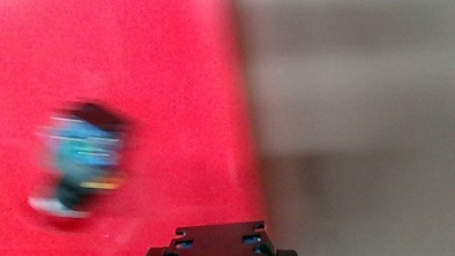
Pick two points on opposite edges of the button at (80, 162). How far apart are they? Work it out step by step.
True size ≈ 7.7 cm
Opposite edges: (68, 217), (94, 102)
Size in pixels = sqrt((94 - 68)^2 + (217 - 102)^2) = 118 px
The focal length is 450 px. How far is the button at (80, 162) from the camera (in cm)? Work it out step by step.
Depth = focal length * true size / size in pixels = 450 * 7.7 / 118 = 29.4 cm
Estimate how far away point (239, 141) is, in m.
0.26
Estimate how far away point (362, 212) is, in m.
0.26
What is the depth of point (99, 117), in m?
0.27
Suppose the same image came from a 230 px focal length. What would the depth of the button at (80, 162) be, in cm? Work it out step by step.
Depth = focal length * true size / size in pixels = 230 * 7.7 / 118 = 15.0 cm
